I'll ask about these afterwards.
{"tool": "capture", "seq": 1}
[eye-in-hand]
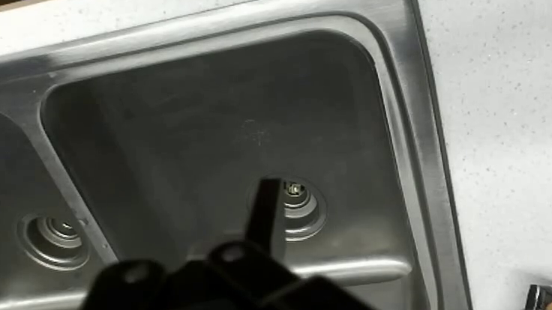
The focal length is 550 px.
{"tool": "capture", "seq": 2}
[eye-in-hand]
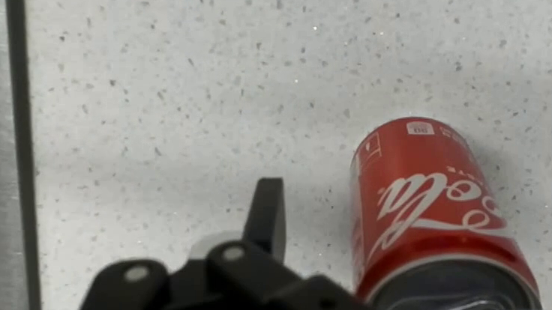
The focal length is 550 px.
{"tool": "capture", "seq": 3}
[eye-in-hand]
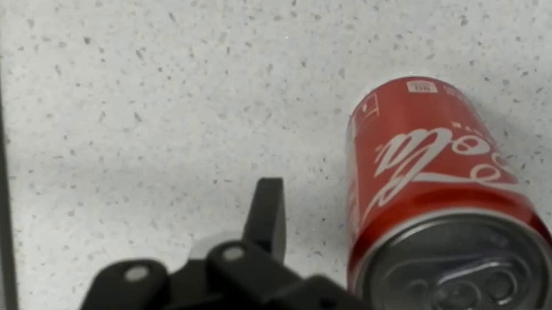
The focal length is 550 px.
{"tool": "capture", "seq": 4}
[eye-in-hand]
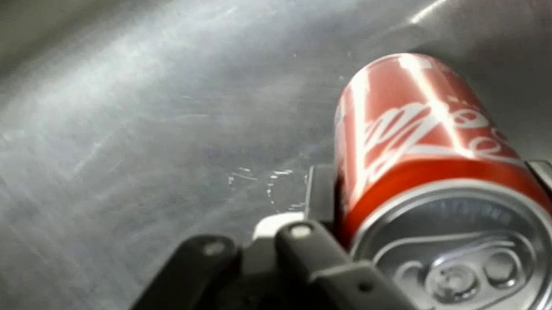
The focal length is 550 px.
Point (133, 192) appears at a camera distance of 12.0 in.
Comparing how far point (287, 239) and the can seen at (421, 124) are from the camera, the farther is the can seen at (421, 124).
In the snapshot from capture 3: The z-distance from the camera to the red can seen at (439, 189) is 5.4 in.
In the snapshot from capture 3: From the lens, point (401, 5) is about 8.2 in away.
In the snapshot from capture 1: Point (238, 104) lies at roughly 27.2 in from the camera.
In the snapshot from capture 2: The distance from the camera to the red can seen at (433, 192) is 6.9 in.
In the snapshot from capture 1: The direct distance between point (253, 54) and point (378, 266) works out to 13.7 in.
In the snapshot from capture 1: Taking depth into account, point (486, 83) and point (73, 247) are 27.8 in apart.
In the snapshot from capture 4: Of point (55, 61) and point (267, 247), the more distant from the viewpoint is point (55, 61).
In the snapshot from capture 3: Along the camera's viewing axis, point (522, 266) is 5.3 in out.
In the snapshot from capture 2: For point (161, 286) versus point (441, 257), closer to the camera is point (161, 286).
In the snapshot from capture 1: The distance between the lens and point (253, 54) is 25.4 in.
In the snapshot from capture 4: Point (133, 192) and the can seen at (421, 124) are 7.7 in apart.
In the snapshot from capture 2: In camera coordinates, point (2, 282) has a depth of 11.9 in.
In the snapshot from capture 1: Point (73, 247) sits 36.2 in from the camera.
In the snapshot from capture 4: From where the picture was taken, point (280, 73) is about 9.7 in away.
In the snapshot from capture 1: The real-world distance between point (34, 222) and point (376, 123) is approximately 22.5 in.
